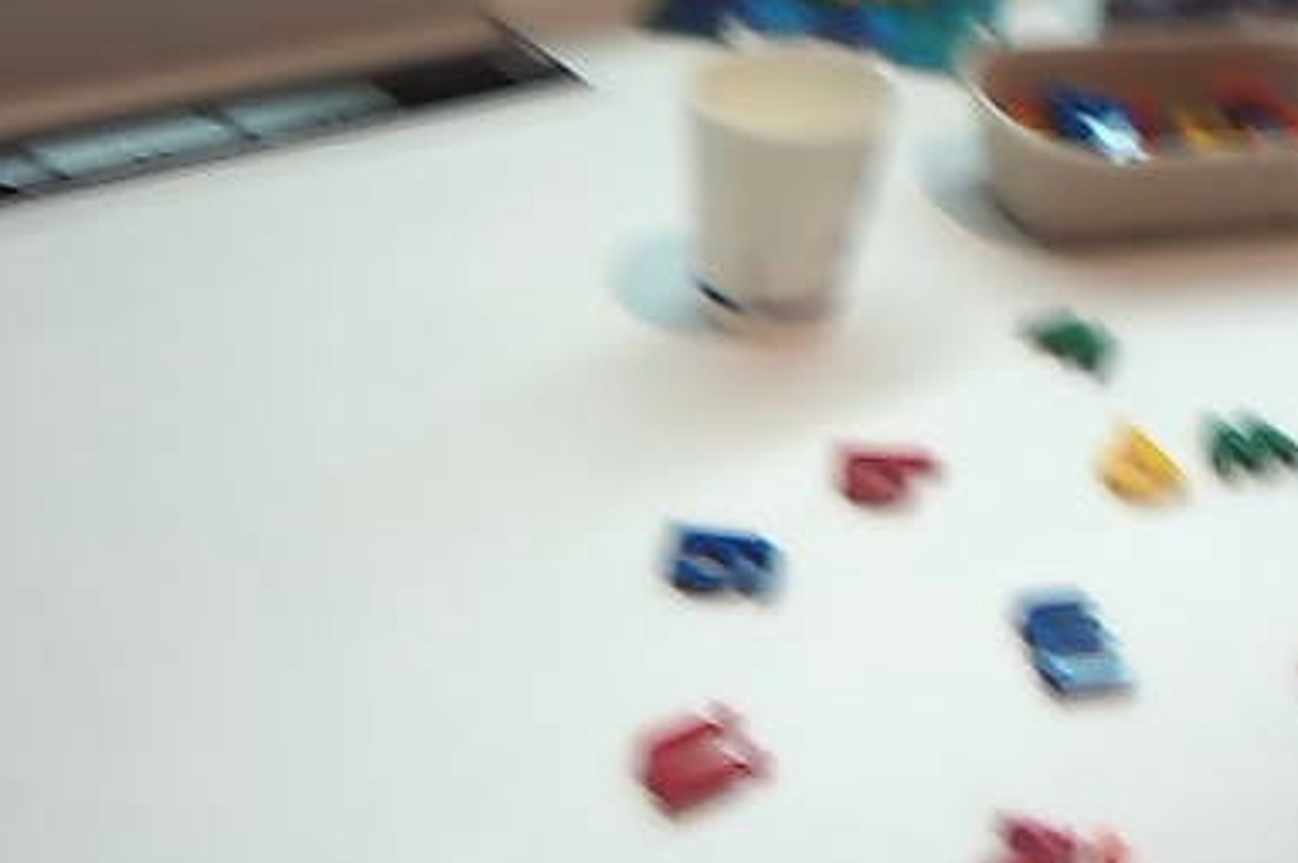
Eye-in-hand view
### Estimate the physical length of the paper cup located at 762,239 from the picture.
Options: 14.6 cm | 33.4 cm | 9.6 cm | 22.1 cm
9.6 cm

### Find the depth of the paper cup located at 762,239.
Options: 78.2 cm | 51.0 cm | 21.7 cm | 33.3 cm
51.0 cm

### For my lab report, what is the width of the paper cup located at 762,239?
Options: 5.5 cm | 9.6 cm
5.5 cm

